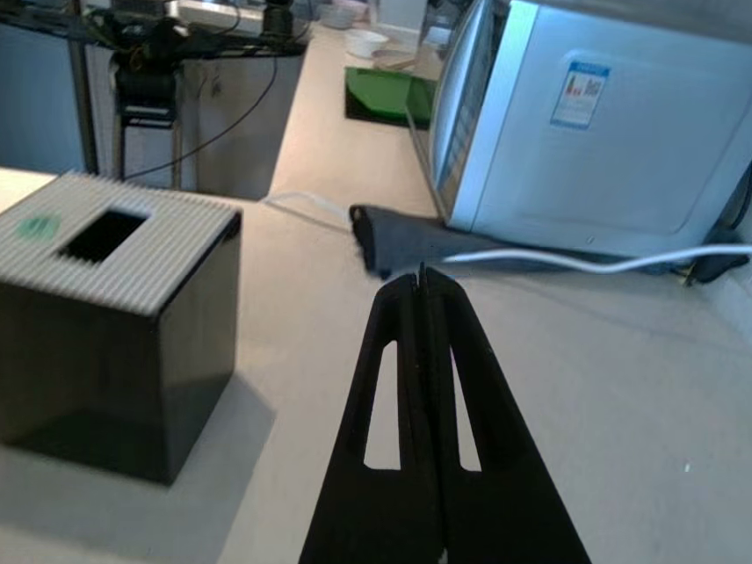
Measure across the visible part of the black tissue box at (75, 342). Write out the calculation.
Physical size ≈ 18.6 cm
Edges: (56, 456), (104, 180)
Size in the image = √((104 − 56)² + (456 − 180)²) = 280 px
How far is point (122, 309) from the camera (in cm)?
29.1
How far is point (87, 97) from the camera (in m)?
1.600
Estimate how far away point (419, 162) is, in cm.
90.9
